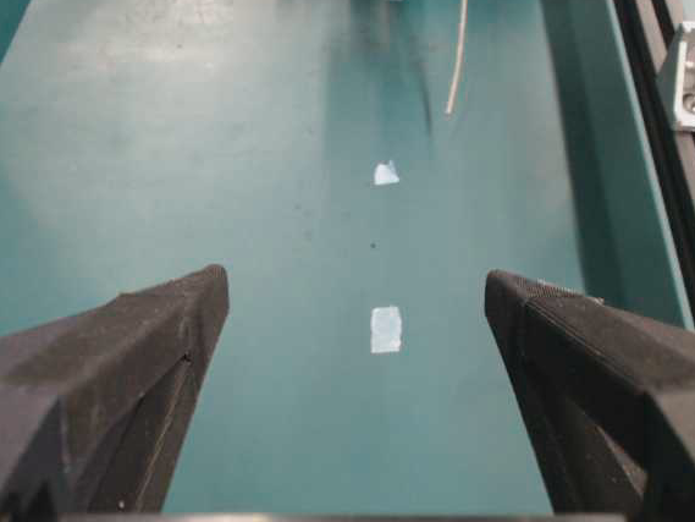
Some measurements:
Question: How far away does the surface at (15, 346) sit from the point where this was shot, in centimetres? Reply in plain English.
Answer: The camera sees the surface at (15, 346) at a depth of 11.5 centimetres.

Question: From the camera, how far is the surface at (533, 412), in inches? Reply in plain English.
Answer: The distance from the camera to the surface at (533, 412) is 5.4 inches.

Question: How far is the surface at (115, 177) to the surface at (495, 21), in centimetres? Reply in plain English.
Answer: A string stretched from the surface at (115, 177) to the surface at (495, 21) would measure 18.9 centimetres.

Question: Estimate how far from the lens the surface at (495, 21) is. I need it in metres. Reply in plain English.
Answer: The distance between the lens and the surface at (495, 21) is 0.361 metres.

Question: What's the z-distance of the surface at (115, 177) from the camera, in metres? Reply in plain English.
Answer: From the viewpoint of this photo, the surface at (115, 177) is 0.293 metres away.

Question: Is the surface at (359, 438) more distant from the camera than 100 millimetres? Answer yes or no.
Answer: yes

